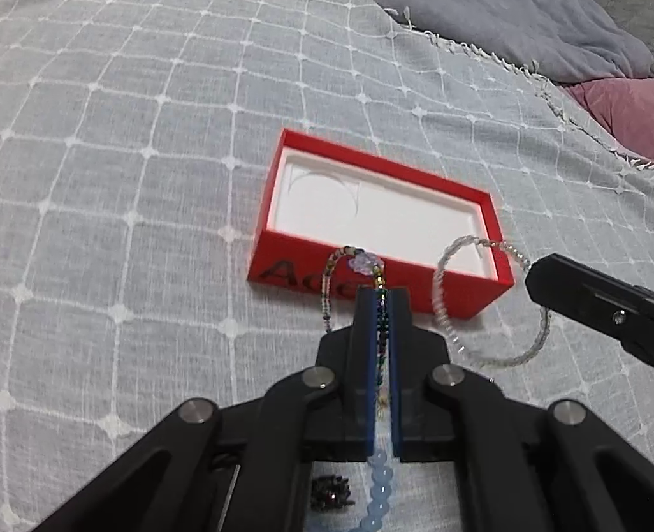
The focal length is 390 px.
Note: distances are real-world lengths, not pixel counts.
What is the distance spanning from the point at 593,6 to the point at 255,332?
52.49 inches

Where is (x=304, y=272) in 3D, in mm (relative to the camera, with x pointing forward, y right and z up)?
(248, -14, -4)

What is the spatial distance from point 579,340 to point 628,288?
0.26 m

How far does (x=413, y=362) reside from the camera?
0.09 meters

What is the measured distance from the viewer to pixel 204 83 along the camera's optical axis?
0.35 m

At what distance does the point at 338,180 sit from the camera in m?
0.28

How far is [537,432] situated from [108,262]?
25.2cm

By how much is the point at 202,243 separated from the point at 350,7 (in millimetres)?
508

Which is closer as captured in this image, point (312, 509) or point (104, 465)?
point (104, 465)

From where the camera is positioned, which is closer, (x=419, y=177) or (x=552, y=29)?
(x=419, y=177)

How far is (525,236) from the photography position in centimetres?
37.7

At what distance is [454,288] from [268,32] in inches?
15.71

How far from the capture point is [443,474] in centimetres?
22.4

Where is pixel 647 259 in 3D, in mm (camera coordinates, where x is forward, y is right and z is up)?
(446, 473, -11)

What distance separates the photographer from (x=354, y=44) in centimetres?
50.1

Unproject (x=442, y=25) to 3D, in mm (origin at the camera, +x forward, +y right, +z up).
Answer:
(605, 205, 441)

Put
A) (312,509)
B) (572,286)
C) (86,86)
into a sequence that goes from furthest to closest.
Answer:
(86,86) → (312,509) → (572,286)

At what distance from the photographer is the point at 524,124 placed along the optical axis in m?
0.53

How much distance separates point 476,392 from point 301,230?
18.8 centimetres

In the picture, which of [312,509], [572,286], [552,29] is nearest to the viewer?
[572,286]

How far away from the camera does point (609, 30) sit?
750 mm

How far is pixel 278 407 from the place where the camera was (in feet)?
0.25

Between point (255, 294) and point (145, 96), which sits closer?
point (255, 294)
